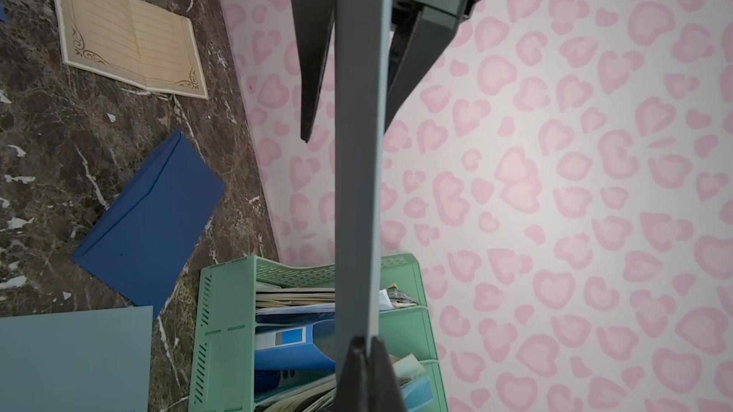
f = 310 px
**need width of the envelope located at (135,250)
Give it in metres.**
0.113 m.

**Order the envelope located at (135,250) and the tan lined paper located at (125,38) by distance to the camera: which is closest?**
The envelope.

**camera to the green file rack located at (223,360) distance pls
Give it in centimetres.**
37.7 cm.

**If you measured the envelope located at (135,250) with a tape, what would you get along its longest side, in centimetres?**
21.1 cm.

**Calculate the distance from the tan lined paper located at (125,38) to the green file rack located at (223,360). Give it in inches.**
16.2 in.

